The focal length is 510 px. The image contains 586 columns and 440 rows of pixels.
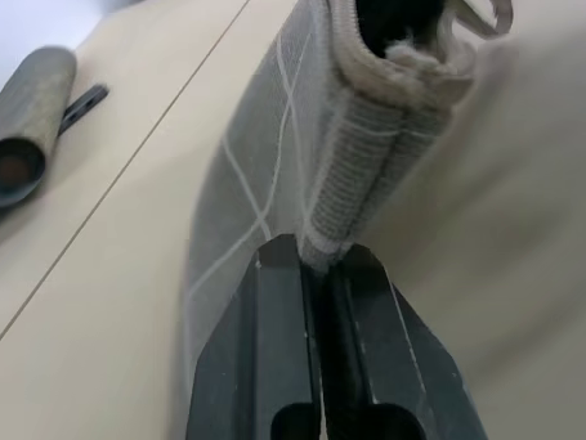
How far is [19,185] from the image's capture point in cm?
33.7

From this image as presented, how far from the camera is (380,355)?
0.208ft

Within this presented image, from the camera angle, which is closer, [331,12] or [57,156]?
[331,12]

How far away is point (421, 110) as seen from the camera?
0.062 meters

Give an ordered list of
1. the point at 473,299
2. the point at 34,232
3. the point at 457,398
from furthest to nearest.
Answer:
the point at 34,232 > the point at 473,299 > the point at 457,398

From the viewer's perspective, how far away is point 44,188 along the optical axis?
1.159 ft

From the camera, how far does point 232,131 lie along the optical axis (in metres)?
0.146

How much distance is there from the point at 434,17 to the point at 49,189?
33.6cm

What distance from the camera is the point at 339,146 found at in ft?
0.210

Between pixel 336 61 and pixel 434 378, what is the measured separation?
0.132ft

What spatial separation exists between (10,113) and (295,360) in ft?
1.218

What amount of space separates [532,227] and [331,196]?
115 mm

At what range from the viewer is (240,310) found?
69 millimetres

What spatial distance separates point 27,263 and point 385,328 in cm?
27.8

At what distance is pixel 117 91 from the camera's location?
0.441m

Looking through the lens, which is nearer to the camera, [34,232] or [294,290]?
[294,290]

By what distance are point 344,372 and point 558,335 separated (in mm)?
96

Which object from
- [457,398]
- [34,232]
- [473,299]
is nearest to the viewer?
[457,398]

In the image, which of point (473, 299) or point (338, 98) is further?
point (473, 299)

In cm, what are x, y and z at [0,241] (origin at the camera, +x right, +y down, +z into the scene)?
(-19.2, 1.4, 32.3)

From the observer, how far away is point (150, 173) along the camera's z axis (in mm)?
304

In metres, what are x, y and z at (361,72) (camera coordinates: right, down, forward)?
(0.008, -0.017, 0.059)

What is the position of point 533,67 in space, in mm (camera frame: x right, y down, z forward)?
(100, -64, 215)
